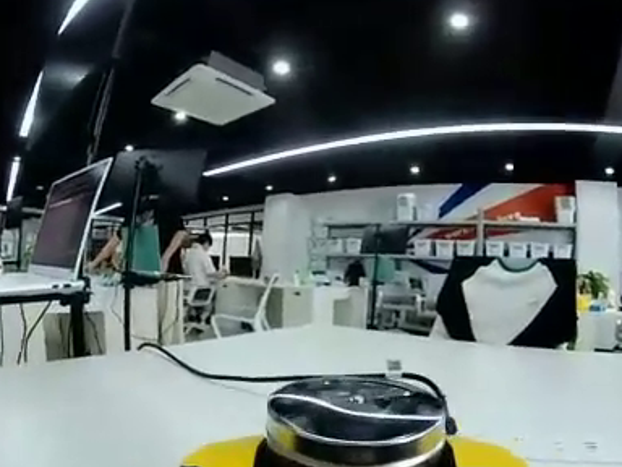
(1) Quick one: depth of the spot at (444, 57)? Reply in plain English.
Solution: From the viewpoint of this photo, the spot at (444, 57) is 2.73 m away.
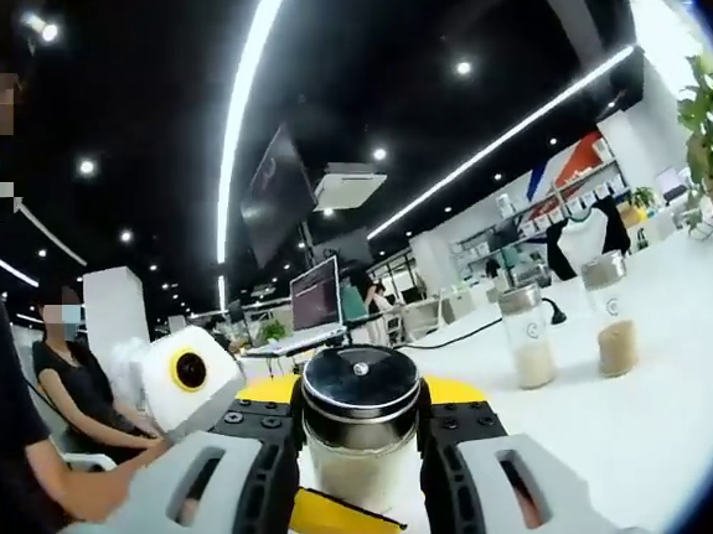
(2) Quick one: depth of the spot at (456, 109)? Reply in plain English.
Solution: From the viewpoint of this photo, the spot at (456, 109) is 2.81 m away.
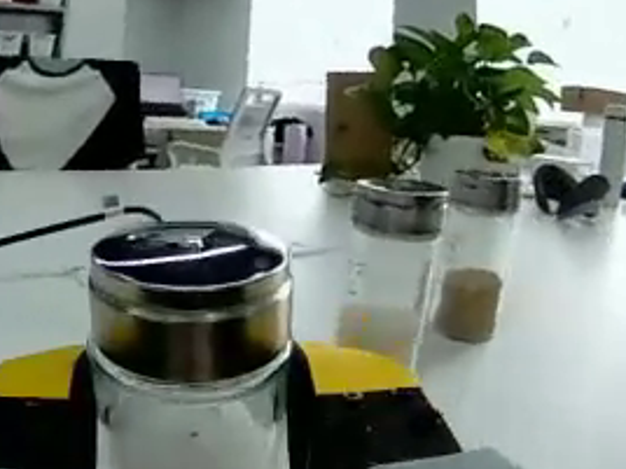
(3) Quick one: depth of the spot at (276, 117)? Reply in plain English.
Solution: From the viewpoint of this photo, the spot at (276, 117) is 3.92 m away.
